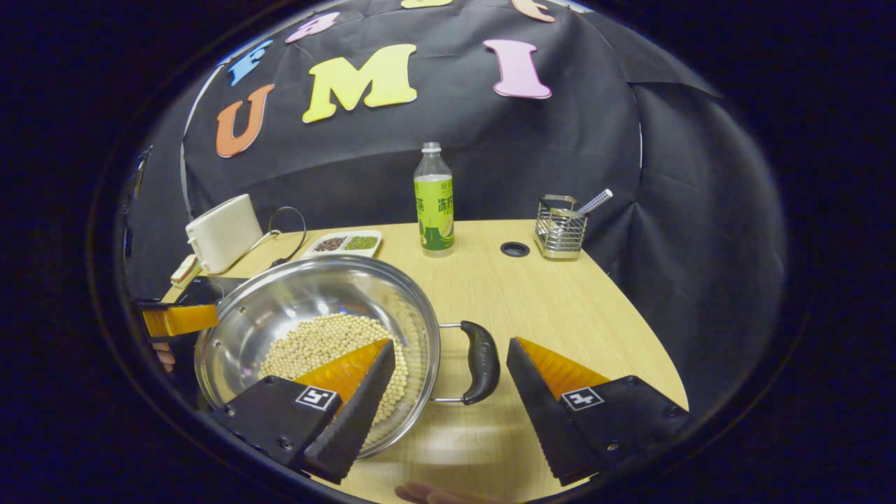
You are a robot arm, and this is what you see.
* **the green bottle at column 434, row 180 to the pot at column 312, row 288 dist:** 24.9 cm
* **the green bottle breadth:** 5.9 cm
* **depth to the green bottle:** 32.7 cm
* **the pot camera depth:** 25.2 cm
